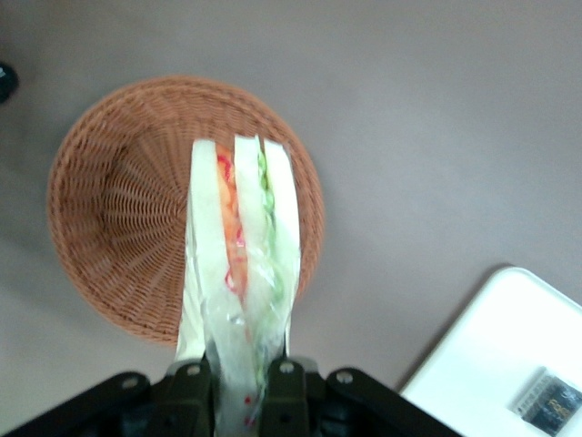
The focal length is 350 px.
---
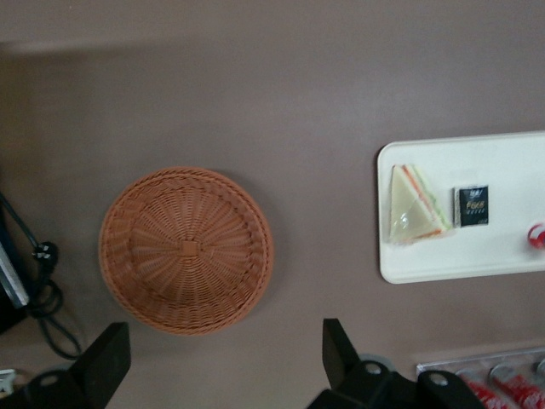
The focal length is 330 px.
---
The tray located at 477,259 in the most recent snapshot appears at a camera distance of 25.1 in.
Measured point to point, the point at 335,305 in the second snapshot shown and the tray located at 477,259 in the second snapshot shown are 11.4 in apart.
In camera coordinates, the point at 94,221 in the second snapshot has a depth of 23.5 in.
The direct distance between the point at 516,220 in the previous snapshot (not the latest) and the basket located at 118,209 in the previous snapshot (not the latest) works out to 18.9 in.
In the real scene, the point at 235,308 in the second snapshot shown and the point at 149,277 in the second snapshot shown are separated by 6.6 in, point to point.
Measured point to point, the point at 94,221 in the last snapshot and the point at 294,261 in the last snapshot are 14.7 in apart.
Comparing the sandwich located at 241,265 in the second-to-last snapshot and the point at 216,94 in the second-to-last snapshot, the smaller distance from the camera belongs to the sandwich located at 241,265 in the second-to-last snapshot.
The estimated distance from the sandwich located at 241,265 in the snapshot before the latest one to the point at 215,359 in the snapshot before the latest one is 1.3 in.
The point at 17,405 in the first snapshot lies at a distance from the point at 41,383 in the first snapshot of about 1.8 in.
